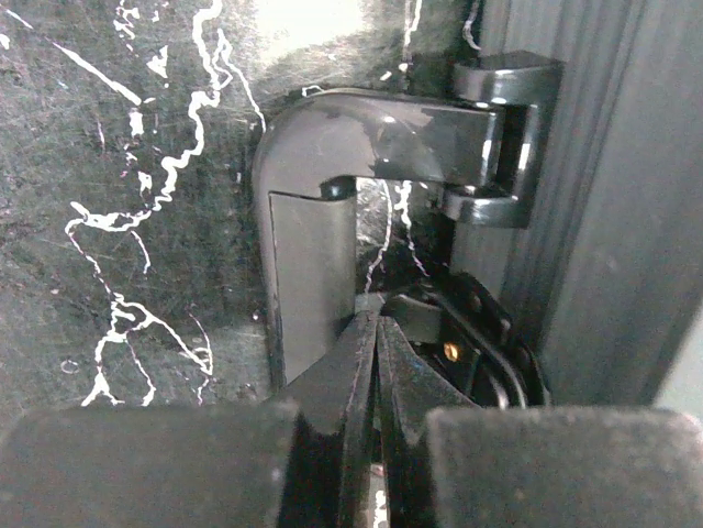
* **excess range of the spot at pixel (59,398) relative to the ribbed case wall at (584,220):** 0.06 meters.
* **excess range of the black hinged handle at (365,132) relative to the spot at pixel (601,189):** 0.02 meters.
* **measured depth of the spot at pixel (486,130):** 0.10 meters.
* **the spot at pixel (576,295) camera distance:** 0.10 meters.
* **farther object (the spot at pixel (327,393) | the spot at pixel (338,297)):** The spot at pixel (338,297).
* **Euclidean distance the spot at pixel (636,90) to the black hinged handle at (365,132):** 0.05 meters.
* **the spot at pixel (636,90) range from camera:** 0.08 meters.
